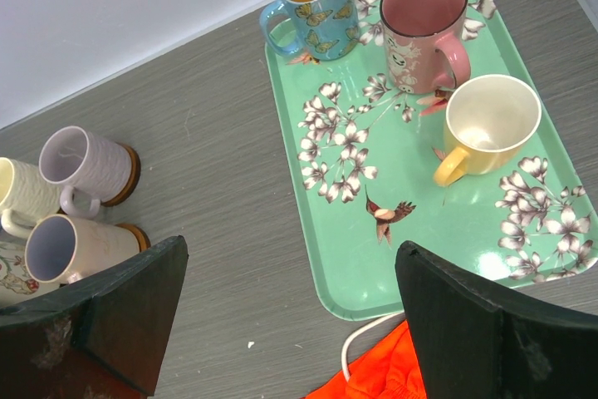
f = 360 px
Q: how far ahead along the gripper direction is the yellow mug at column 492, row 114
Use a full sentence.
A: Along the tool axis, the yellow mug at column 492, row 114 sits beyond the tool tip by 23.5 cm.
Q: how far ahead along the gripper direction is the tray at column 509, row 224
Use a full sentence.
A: Along the tool axis, the tray sits beyond the tool tip by 15.6 cm.
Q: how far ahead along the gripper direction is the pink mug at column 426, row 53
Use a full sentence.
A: Along the tool axis, the pink mug at column 426, row 53 sits beyond the tool tip by 28.5 cm.
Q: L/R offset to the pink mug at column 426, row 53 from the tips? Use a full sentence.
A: Centering the tool tip on the pink mug at column 426, row 53 calls for a sideways translation of 14.3 cm to the right.
